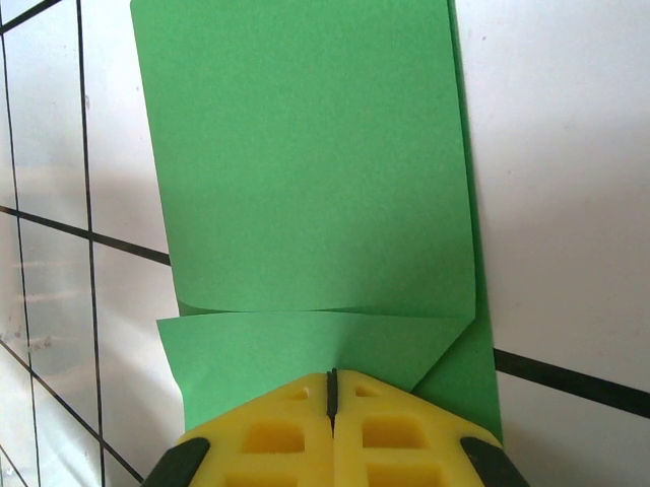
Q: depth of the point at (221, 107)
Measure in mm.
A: 110 millimetres.
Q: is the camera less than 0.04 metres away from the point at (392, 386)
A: nope
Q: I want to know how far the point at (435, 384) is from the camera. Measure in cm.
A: Its depth is about 8 centimetres.
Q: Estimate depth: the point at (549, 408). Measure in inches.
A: It's 3 inches away.
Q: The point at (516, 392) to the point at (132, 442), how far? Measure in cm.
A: About 16 centimetres.
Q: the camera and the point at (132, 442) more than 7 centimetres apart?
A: yep
